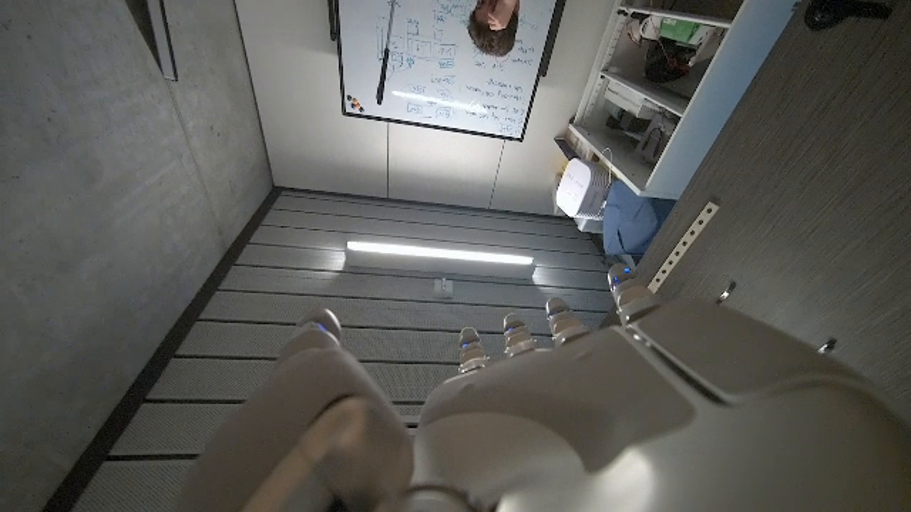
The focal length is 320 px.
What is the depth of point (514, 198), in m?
2.758
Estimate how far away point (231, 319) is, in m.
1.590
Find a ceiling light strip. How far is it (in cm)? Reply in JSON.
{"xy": [437, 255], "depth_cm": 206.0}
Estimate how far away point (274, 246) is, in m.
2.041
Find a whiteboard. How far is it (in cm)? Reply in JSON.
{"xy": [432, 64], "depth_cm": 188.1}
